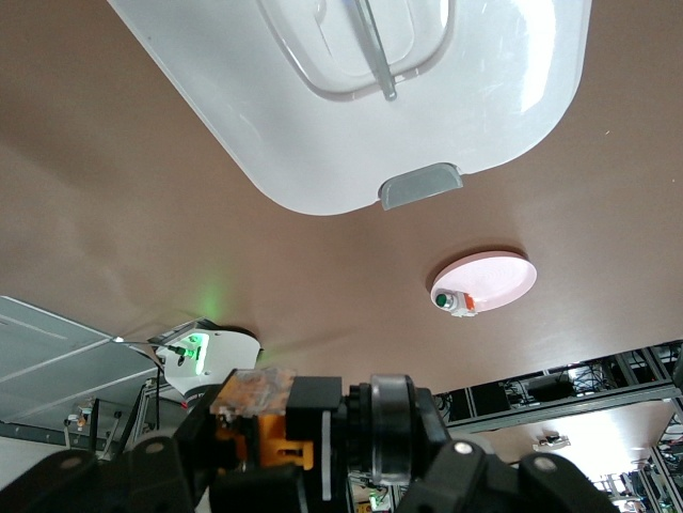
Q1. Let me know whether the switch seen at (x=201, y=352) is farther from the camera than 15 in.
A1. yes

Q2. Tell me the distance from the viewpoint to the spot at (x=375, y=93). Reply in plain English.
A2. From the viewpoint of this photo, the spot at (x=375, y=93) is 10.1 in away.

Q3. In this picture, how far from the camera is the pink plate seen at (x=485, y=281)? Reply in plain English.
A3. The range from the camera to the pink plate seen at (x=485, y=281) is 28.8 in.

Q4. Between the spot at (x=382, y=434) and the pink plate seen at (x=485, y=281), what's the distance? Reply in plain English.
A4. The actual distance between the spot at (x=382, y=434) and the pink plate seen at (x=485, y=281) is close to 25.7 in.

Q5. Depth of the spot at (x=540, y=423) minus depth of the spot at (x=226, y=352)? Reply in plain English.
A5. The depth of the spot at (x=540, y=423) exceeds that of the spot at (x=226, y=352) by 37.8 in.

